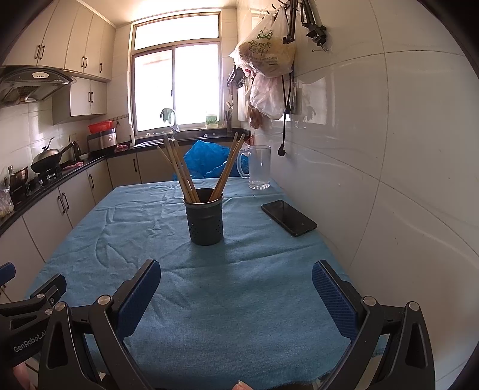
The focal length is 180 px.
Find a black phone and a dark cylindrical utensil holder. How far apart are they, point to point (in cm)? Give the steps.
Black phone: at (295, 222), depth ~ 44.0 cm
Dark cylindrical utensil holder: at (205, 217), depth ~ 35.0 cm
Offset in the image plane ~ 20.6 cm
Depth offset = 44.0 - 35.0 = 9.0 cm
Total distance = sqrt(offset in the image plane**2 + depth offset**2) = sqrt(20.6**2 + 9.0**2) = 22.5 cm
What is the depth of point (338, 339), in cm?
17.6
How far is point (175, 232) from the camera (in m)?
0.42
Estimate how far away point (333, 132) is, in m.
0.46
